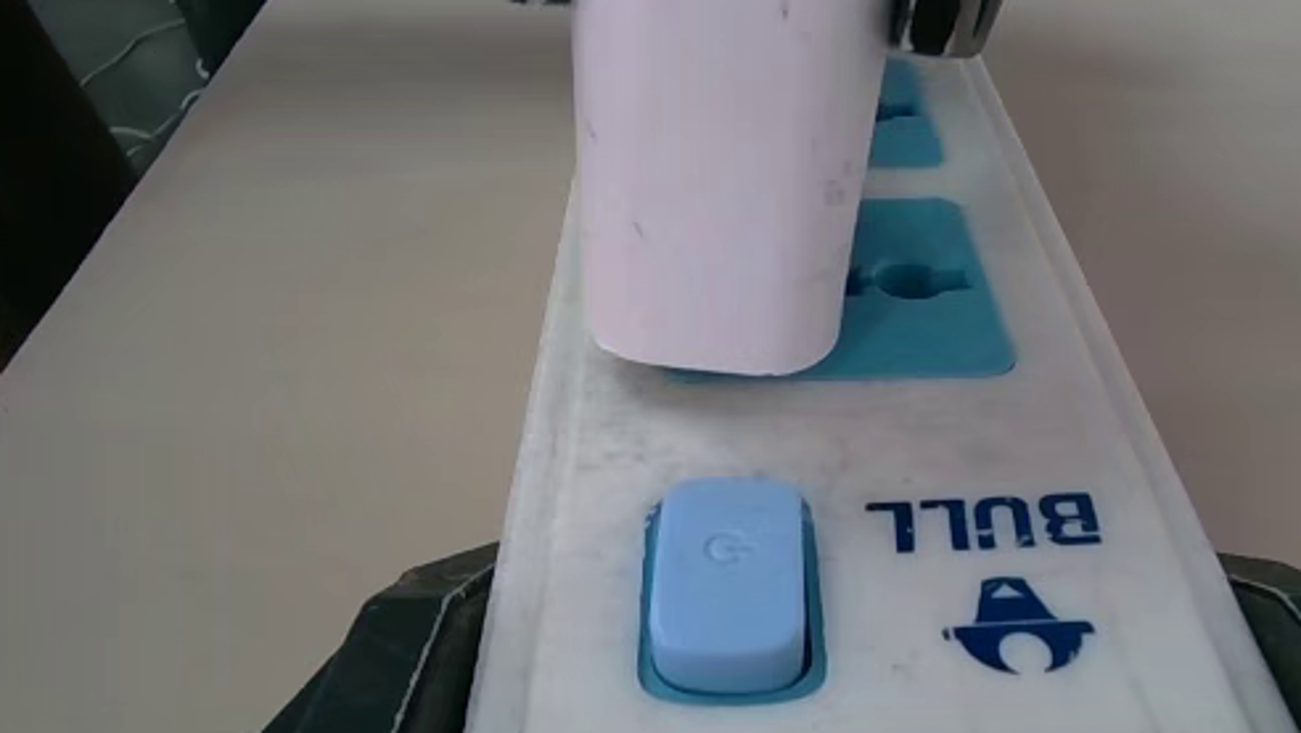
If a detector's box slid from the charger onto the blue socket by mistake, did it slide left or right?
Right.

Would pushing the charger to the left, as seen from the camera, move it toward the blue socket?
No.

Zoomed in at the top of this image and scrolling down, which of the blue socket or the charger comes into view first?
The charger.

Panning which way, left or right, would carry the strip out of view before it ever reaches the centre?
Left.

Suppose the image is cut in two down the middle and only the right piece is saved. Is the strip in the saved piece?
Yes.

